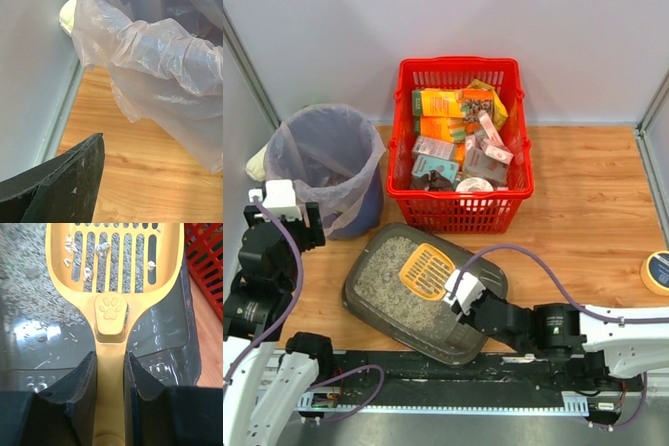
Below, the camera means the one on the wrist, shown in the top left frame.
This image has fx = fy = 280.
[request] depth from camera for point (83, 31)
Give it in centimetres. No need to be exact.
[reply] around 19 centimetres
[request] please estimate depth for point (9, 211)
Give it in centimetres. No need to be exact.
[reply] around 7 centimetres
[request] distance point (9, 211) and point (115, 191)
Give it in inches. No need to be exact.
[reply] around 14 inches
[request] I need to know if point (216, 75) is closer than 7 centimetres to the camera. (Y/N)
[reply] N
